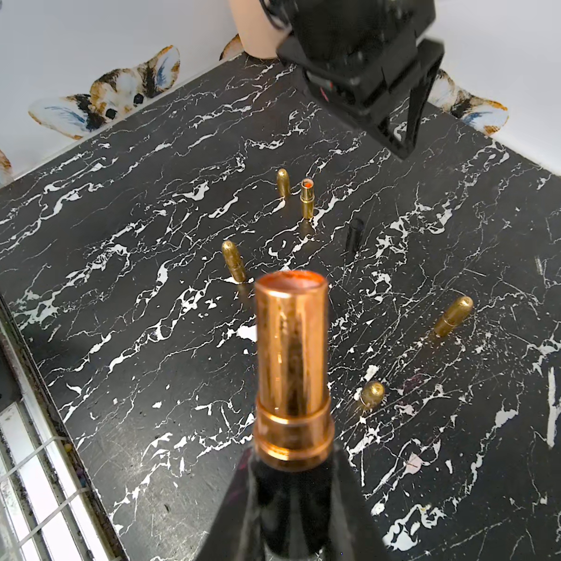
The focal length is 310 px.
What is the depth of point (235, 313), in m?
0.394
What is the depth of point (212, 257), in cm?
43.2
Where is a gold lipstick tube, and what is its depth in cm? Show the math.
Position in the image: (295, 425)
Opposite edges: (293, 270), (293, 471)
Apparent size = 471 - 270 = 201 px
Actual size ~ 4.1 cm
Depth = focal length * actual size / apparent size = 310 * 4.1 / 201 = 6.3 cm
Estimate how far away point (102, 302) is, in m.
0.407
